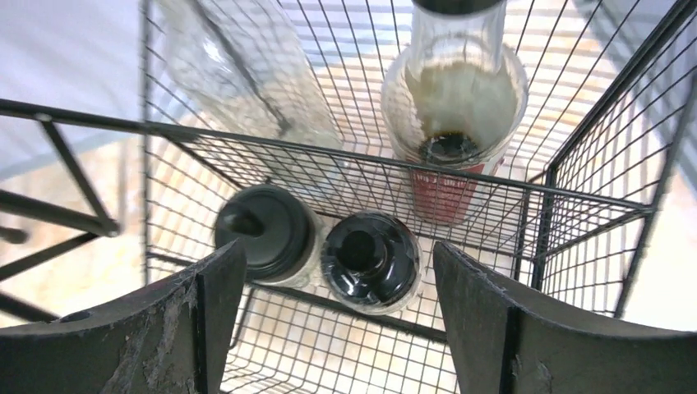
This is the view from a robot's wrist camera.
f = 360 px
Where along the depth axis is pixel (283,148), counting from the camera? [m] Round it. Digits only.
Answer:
0.19
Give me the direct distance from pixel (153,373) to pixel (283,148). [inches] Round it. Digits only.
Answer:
5
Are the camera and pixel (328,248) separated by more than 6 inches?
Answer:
yes
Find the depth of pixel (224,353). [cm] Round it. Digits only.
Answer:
12
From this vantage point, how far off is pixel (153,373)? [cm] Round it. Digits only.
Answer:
8
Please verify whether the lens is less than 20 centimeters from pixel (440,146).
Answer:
yes
